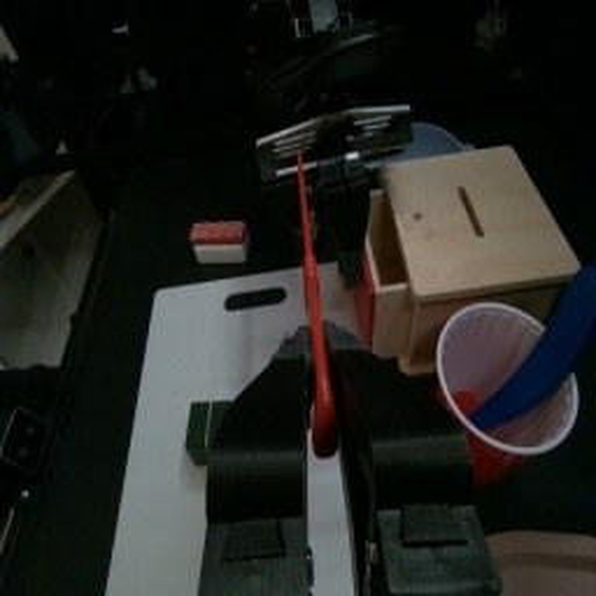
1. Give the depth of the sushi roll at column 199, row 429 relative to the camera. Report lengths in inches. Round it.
14 inches
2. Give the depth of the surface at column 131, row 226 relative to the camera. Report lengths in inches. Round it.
21 inches
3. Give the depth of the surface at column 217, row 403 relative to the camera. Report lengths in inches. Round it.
14 inches
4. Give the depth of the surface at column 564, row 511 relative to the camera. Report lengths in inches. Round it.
12 inches
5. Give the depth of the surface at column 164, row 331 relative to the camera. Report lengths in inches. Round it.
17 inches
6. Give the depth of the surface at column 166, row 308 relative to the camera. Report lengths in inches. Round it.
18 inches
